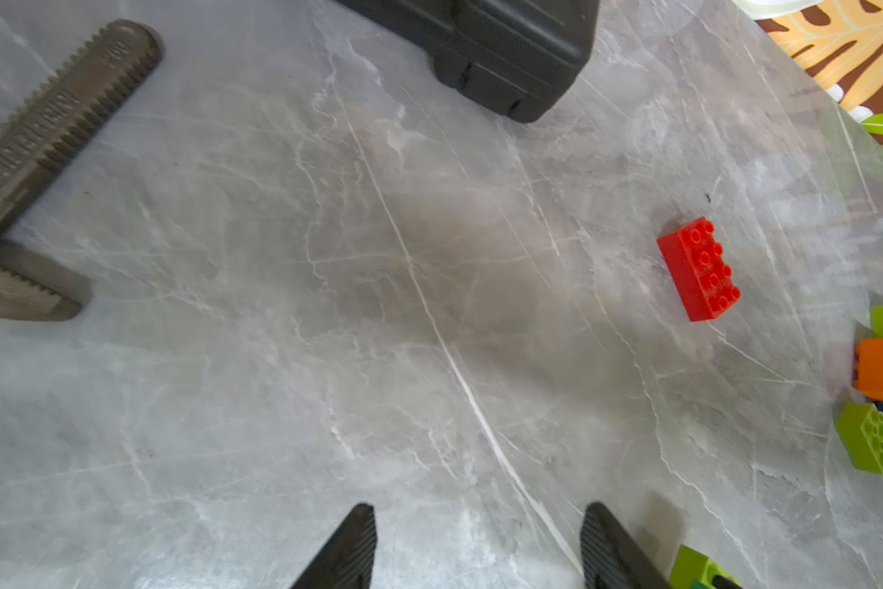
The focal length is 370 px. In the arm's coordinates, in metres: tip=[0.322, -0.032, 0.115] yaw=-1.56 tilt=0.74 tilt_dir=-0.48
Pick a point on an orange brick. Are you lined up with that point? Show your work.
Orange brick: at (878, 355)
Spot straight below the gripper: (398, 456)
Gap right in the picture ~ 0.434 m
Gap up in the picture ~ 0.057 m
Picture right, in the arm's axes = (cos(yaw), sin(yaw)) = (cos(-1.56), sin(-1.56)) = (0.011, -1.000)
Picture up, in the arm's axes = (-sin(yaw), cos(yaw)) = (1.000, 0.011)
Move = gap right * picture right + gap up * picture up = 0.434 * (0.011, -1.000) + 0.057 * (1.000, 0.011) = (0.062, -0.433) m
Goal = tip + move = (0.322, -0.032) + (0.062, -0.433) = (0.384, -0.465) m
Distance to move = sqrt(0.062**2 + (-0.433)**2) = 0.437 m
Lined up (within 0.02 m)? 0.437 >= 0.02, so no
